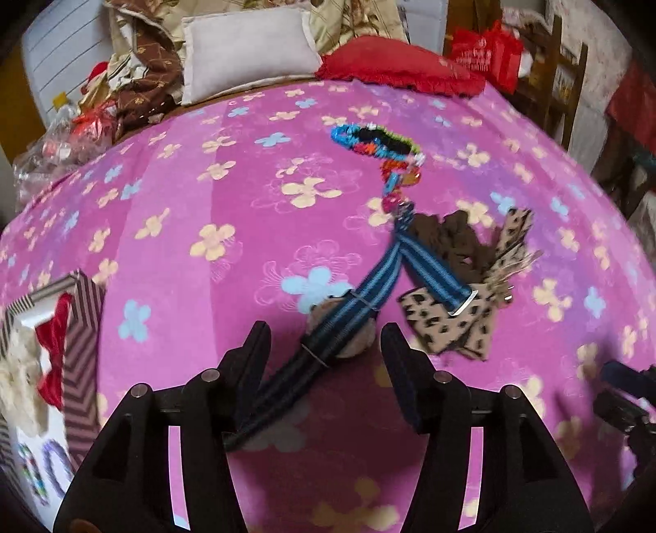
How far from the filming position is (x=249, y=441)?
0.113 metres

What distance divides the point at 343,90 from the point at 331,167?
10.69 inches

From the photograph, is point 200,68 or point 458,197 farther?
point 200,68

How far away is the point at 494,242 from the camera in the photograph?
0.591ft

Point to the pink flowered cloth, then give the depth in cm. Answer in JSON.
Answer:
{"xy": [205, 185], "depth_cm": 23.2}

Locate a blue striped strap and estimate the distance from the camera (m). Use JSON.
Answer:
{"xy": [361, 295], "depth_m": 0.152}

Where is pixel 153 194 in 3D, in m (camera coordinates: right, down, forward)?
(-0.196, -0.086, 0.234)

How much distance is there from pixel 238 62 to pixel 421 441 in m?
0.813

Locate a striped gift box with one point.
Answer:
[49, 369]

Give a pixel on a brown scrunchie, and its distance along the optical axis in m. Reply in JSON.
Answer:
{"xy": [451, 238], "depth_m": 0.157}

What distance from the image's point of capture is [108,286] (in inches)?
6.61

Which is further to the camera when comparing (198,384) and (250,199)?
(250,199)

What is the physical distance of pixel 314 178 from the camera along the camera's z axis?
8.88 inches

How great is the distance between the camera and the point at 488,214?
198mm

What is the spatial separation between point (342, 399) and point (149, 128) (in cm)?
57.2

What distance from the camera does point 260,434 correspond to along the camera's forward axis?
0.116m

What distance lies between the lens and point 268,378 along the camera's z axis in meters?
0.133

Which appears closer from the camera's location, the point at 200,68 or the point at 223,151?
the point at 223,151

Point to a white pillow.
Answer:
(246, 49)

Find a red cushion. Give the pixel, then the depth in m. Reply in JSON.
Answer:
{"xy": [402, 62], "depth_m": 0.395}

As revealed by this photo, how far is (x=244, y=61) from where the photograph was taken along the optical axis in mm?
490

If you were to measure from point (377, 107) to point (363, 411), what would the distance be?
0.396 metres

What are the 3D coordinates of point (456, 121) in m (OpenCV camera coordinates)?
(0.212, -0.237, 0.314)
